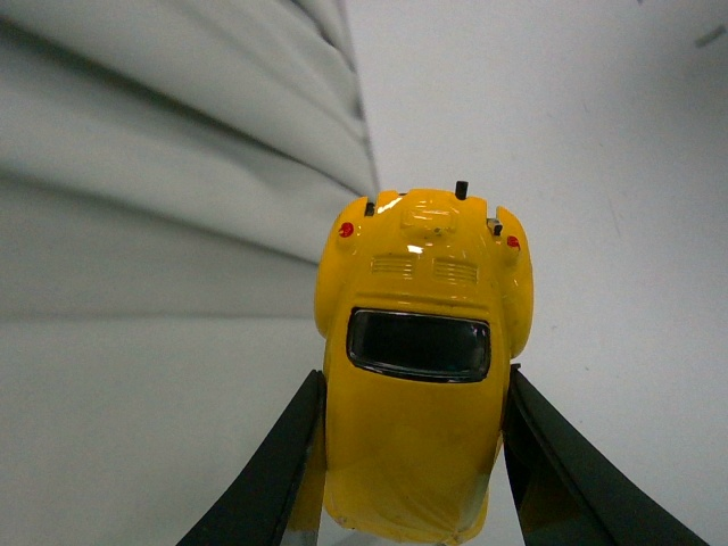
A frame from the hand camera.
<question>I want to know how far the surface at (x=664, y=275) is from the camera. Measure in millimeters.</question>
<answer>270 mm</answer>
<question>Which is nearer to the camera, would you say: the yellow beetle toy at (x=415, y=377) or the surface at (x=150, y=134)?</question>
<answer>the yellow beetle toy at (x=415, y=377)</answer>
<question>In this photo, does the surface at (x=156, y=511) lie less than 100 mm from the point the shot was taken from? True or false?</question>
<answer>false</answer>
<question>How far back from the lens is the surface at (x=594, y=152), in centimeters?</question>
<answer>29.8 cm</answer>
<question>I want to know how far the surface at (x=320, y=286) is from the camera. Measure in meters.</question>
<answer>0.096 m</answer>
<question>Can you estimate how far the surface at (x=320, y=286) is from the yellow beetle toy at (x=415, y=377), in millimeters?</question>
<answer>29 mm</answer>
